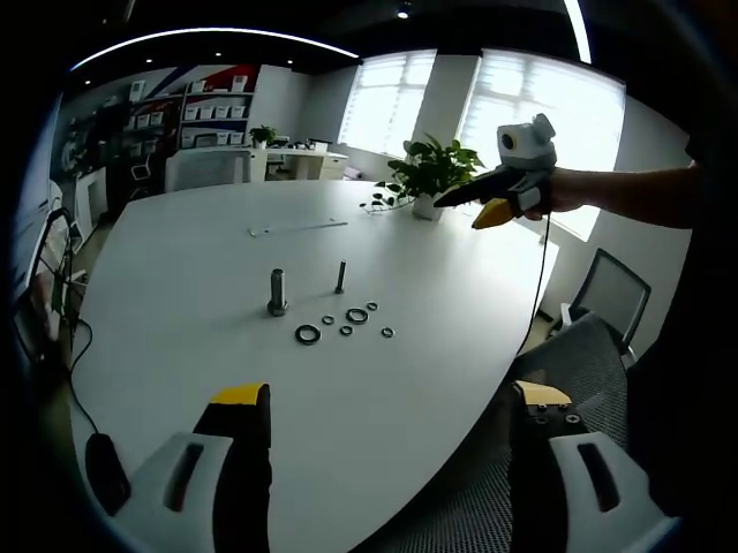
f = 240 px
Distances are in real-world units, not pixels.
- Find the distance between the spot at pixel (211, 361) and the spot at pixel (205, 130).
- Close to 529.0 cm.
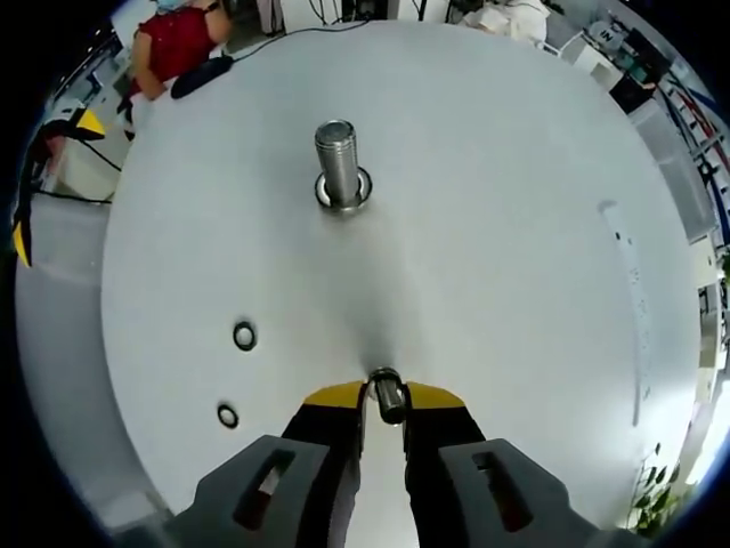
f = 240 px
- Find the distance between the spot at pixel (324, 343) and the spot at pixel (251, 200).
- Close to 11.8 cm.
